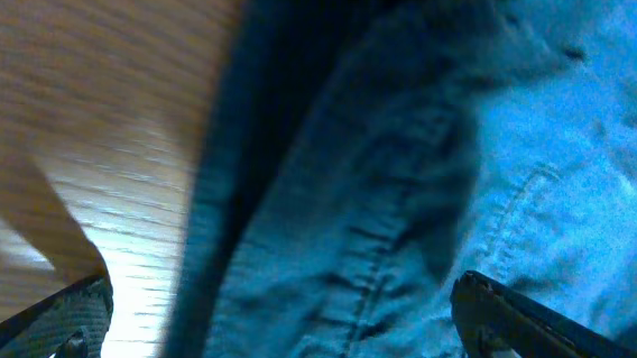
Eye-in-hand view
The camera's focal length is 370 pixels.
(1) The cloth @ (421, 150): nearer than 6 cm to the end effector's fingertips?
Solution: no
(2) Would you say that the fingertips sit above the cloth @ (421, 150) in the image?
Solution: no
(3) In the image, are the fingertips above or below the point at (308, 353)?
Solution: above
